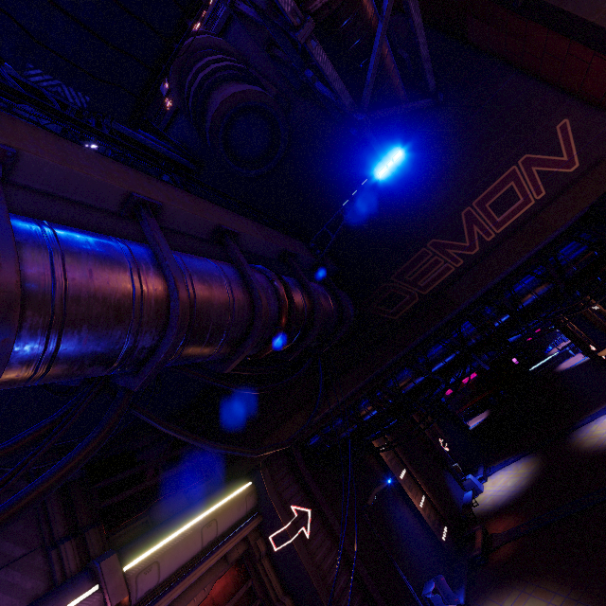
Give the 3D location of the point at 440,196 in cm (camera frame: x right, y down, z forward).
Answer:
(366, -283, 805)

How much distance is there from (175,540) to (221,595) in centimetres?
271

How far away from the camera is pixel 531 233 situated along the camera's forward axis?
22.2 ft

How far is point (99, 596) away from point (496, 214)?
12.3m

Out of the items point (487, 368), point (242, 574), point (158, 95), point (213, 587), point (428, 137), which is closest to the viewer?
point (428, 137)

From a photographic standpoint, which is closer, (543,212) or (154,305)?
(154,305)

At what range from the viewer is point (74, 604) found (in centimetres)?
621

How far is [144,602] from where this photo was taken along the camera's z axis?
285 inches

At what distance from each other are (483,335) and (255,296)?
30.6 feet

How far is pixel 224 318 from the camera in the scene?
4.41 m

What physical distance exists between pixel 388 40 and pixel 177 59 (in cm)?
864

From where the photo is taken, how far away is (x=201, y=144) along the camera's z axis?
1449 centimetres

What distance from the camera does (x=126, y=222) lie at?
4203mm

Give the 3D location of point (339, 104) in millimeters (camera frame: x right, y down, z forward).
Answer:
(902, -4908, 7496)

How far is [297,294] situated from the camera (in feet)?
20.6

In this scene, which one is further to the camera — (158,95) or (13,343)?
(158,95)

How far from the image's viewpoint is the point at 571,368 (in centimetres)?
3177

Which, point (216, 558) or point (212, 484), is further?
point (212, 484)

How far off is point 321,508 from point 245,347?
33.3 ft

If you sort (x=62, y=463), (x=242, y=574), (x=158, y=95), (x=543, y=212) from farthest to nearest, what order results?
(x=158, y=95)
(x=242, y=574)
(x=543, y=212)
(x=62, y=463)

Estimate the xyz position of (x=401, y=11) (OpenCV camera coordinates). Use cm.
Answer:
(303, -893, 929)

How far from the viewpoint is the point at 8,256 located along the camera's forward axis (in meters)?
2.29

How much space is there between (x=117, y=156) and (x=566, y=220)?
14.6 m
